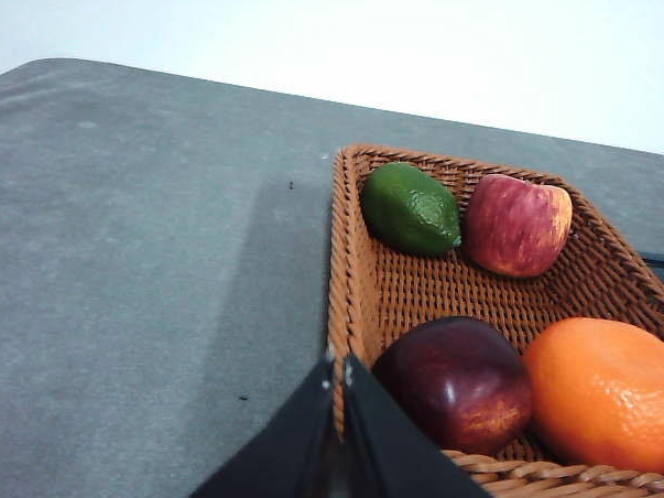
Q1. please estimate depth for the basket near [357, 273]
A1. ~0.253 m

Q2. How far is the spot at pixel [327, 50] from where the picture was taken?
A2. ~0.665 m

Q3. Depth estimate for the spot at pixel [54, 284], please.
A3. ~0.302 m

